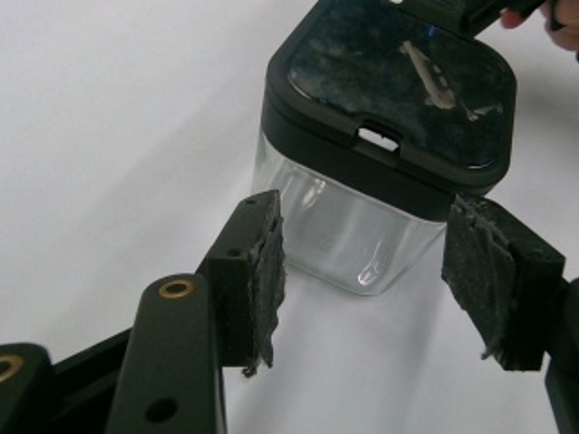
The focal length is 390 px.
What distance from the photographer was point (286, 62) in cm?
11.2

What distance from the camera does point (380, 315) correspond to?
166 millimetres

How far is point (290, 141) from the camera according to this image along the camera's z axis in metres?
0.108

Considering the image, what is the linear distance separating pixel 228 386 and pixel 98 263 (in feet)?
0.231

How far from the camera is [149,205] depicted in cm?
17.8

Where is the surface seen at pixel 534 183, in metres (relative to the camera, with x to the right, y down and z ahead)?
(0.150, -0.021, 0.227)

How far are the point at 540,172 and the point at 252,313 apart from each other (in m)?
0.233

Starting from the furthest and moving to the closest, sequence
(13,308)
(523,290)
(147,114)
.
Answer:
1. (147,114)
2. (13,308)
3. (523,290)

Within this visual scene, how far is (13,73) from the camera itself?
20.8 centimetres

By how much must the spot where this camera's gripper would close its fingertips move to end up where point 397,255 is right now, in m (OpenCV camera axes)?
(0.018, 0.012, 0.027)

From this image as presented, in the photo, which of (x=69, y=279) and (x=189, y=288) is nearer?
(x=189, y=288)

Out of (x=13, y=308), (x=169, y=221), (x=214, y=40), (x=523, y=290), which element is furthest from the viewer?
(x=214, y=40)

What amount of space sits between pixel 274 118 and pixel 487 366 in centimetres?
13.8

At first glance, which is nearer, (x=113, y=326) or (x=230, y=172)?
(x=113, y=326)

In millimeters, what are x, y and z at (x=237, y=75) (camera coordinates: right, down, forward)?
(-30, -84, 235)

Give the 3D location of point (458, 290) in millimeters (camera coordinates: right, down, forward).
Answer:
(43, 19, 96)

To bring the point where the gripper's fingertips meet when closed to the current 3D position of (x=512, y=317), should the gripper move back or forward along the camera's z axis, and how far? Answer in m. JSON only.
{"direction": "back", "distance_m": 0.039}

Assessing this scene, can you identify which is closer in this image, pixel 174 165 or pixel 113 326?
pixel 113 326

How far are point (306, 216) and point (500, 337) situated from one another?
0.251 feet

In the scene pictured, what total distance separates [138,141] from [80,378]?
0.488 feet

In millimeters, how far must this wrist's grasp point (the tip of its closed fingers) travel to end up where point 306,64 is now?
48

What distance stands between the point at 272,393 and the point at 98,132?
0.144 m

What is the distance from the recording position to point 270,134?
112 mm

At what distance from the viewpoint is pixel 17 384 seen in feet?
0.180

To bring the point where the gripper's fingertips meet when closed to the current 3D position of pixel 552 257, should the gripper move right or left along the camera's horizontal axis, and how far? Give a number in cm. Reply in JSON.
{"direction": "right", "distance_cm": 2.8}

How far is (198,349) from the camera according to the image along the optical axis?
0.058 m

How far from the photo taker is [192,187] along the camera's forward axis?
18.7 cm
